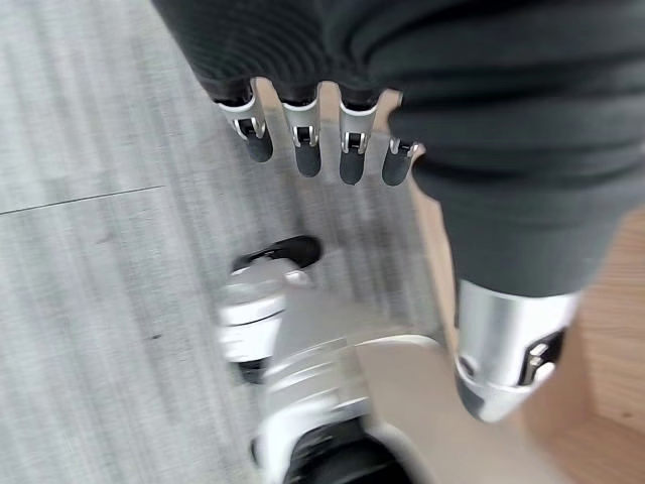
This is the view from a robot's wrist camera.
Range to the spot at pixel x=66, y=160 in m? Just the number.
0.532
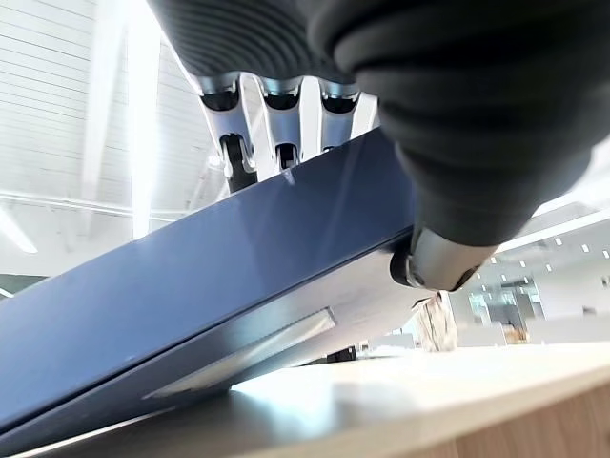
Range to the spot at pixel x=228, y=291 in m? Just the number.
0.101
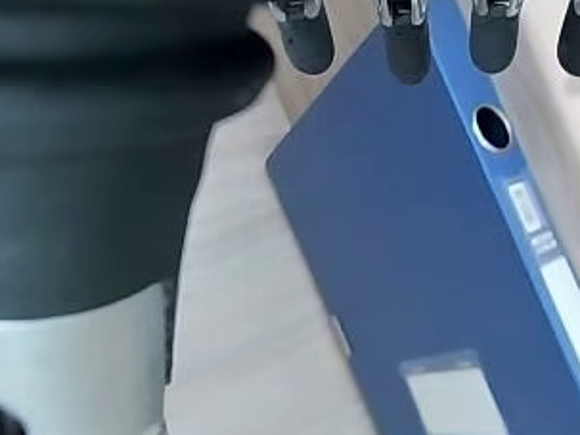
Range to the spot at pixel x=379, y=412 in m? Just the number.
0.464
